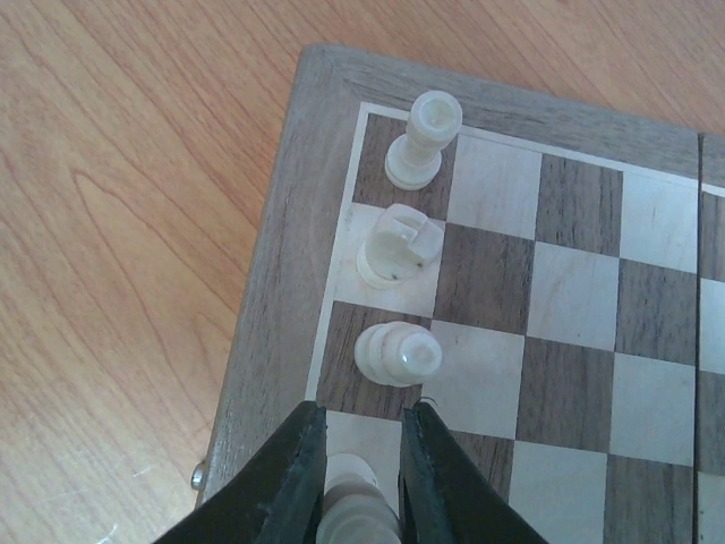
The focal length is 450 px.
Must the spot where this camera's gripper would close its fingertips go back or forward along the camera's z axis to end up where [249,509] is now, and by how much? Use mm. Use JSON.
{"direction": "back", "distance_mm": 41}

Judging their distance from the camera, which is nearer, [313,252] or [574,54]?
[313,252]

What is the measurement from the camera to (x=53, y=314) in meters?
0.140

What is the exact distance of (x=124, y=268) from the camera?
146 millimetres

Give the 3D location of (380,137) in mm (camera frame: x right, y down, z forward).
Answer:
(5, -42, 140)

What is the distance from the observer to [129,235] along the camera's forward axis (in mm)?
148

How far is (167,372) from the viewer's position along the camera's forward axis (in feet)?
0.466

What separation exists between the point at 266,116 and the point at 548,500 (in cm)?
15.6

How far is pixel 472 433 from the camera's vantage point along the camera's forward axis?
12.8 cm

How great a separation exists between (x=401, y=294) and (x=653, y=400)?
0.086 m

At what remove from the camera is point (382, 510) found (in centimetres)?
8.3

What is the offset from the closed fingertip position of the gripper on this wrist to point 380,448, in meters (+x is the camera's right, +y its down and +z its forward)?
(0.004, 0.016, 0.028)

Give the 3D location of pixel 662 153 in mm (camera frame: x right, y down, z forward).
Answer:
(104, -41, 153)

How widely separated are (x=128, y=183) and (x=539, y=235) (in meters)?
0.138

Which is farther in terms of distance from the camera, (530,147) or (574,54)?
(574,54)

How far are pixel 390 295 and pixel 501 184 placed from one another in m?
0.052

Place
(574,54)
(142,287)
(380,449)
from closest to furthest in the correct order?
(380,449), (142,287), (574,54)

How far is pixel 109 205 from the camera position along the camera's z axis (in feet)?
0.488

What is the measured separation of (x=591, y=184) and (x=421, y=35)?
0.294ft

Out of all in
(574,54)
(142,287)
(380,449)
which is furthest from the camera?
(574,54)

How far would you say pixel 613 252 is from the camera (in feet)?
0.472

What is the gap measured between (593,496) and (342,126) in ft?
0.440

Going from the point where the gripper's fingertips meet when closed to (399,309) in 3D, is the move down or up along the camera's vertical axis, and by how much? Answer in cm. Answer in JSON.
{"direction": "up", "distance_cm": 2.2}

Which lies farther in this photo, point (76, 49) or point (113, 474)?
point (76, 49)

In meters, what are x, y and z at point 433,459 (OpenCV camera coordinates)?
(0.011, 0.029, 0.067)

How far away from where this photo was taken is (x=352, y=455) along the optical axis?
0.401 feet

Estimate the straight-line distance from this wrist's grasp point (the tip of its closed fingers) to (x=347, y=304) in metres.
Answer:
0.042
